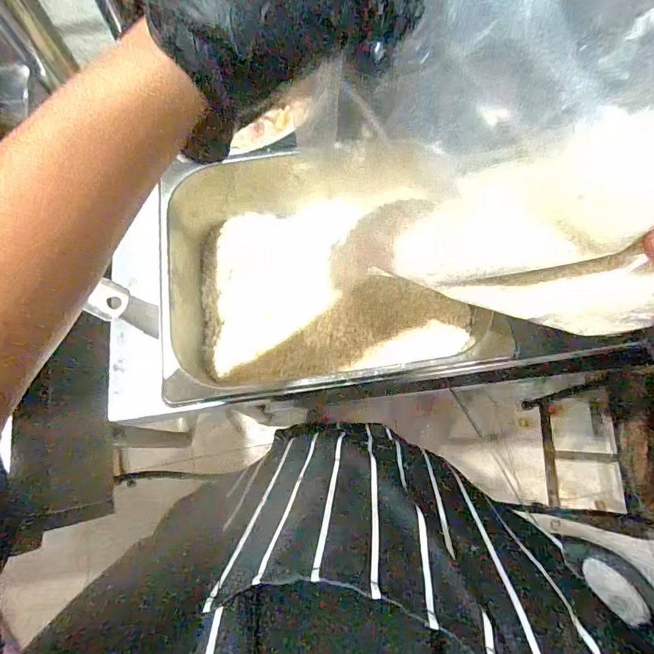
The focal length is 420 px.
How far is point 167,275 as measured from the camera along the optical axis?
41.4 cm

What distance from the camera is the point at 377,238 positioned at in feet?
1.036

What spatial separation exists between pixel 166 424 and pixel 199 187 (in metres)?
0.967

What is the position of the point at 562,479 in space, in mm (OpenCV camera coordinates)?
(703, 455, 1247)

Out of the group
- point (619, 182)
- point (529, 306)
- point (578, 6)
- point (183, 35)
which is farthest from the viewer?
point (529, 306)

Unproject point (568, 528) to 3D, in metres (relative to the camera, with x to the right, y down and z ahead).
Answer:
(0.468, 0.390, 0.811)

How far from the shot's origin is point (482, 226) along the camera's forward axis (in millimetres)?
286

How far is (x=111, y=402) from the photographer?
0.477m

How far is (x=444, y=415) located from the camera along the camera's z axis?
1256 mm

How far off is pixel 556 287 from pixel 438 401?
1.012 meters

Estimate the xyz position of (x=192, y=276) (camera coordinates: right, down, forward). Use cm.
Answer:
(-15.7, -5.9, 48.9)

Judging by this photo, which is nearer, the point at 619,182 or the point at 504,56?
the point at 504,56

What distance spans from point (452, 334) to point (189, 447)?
1048 millimetres

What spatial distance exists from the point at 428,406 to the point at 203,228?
950 millimetres

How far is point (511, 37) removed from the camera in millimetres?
224

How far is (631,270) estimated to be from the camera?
0.881 ft

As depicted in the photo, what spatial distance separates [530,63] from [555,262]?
0.118m

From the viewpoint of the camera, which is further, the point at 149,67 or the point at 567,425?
the point at 567,425

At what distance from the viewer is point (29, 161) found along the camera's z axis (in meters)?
0.161

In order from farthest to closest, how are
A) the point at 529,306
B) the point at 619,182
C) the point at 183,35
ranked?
the point at 529,306
the point at 619,182
the point at 183,35

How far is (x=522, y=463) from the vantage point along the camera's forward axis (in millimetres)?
1235

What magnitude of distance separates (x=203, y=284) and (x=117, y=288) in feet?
0.328

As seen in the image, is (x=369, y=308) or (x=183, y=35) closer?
(x=183, y=35)
